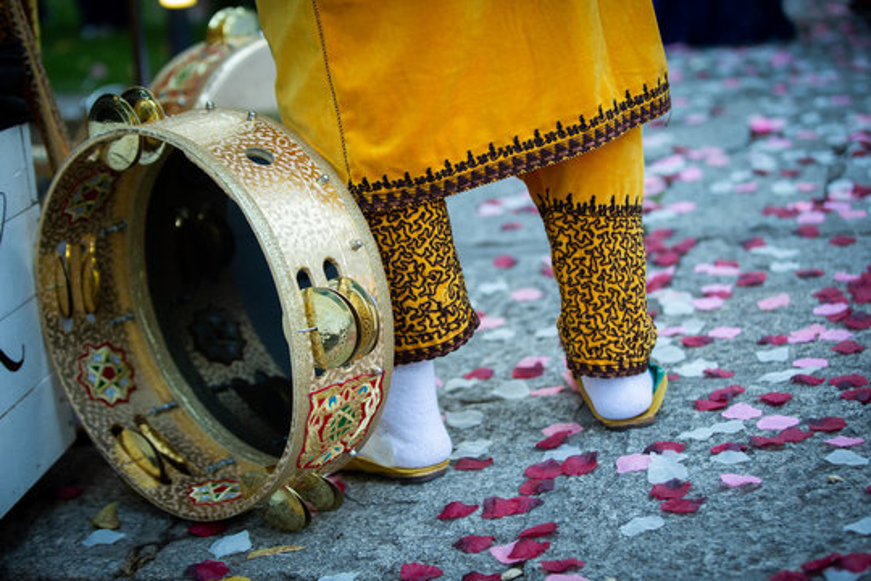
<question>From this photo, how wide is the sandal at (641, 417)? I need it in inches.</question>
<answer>3.7 in</answer>
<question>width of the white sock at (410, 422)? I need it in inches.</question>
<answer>3.0 in</answer>
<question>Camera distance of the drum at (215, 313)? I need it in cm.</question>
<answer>173.2 cm</answer>
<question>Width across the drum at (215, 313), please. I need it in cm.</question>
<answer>40.6 cm</answer>
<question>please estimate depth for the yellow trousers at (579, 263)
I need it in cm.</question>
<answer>154.6 cm</answer>
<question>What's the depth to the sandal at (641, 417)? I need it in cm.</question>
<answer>160.7 cm</answer>
